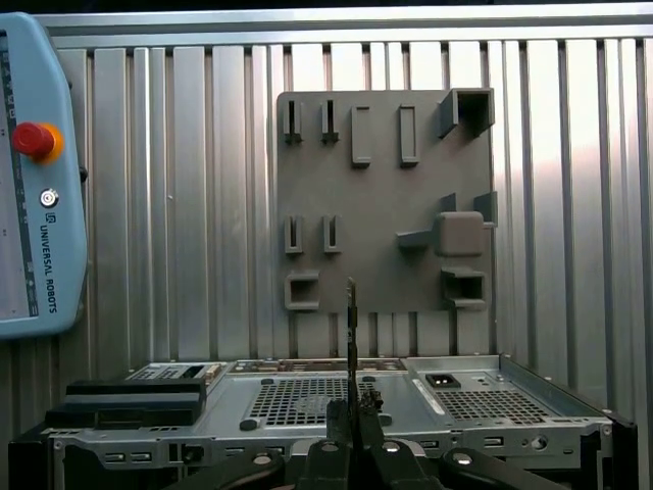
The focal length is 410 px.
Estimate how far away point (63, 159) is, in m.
0.36
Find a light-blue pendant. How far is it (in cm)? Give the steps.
Location: (36, 203)
Opposite edges: (43, 28), (43, 334)
Apparent size = 334 − 28 = 306 px
Physical size ≈ 27.7 cm
Depth = focal length × physical size / apparent size = 410 × 27.7 / 306 = 37.1 cm
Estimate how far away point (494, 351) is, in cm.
39.5
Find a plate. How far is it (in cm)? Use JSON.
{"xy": [377, 203], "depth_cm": 39.3}
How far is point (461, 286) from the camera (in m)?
0.37
